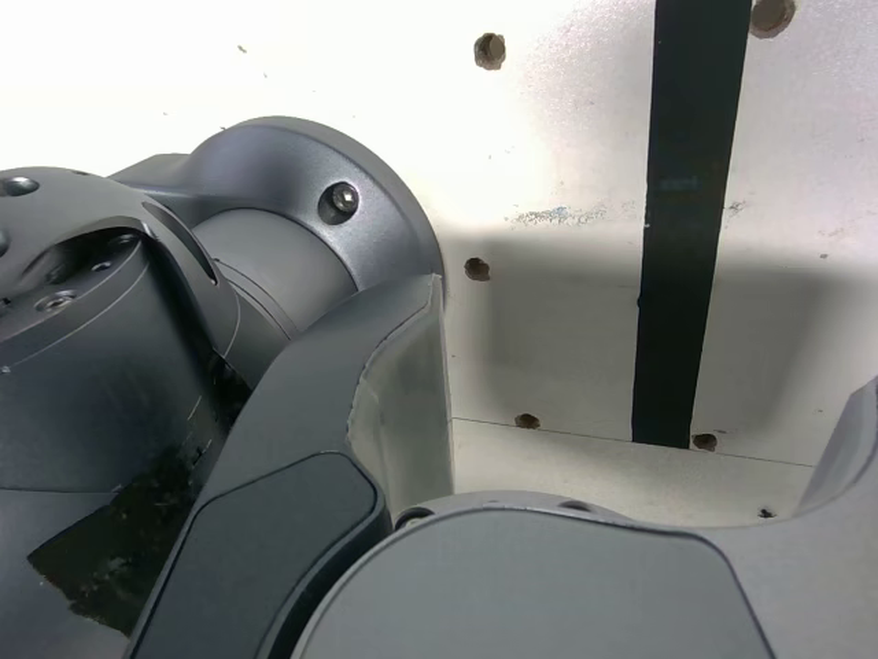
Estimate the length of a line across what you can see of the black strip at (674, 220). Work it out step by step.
Real size ~ 2.0 cm
Edge pixels: (645, 219), (720, 224)
Size in the image = sqrt((720 - 645)**2 + (224 - 219)**2) = 75 px
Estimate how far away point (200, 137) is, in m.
0.186
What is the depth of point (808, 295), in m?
0.151
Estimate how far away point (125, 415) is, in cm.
10.1
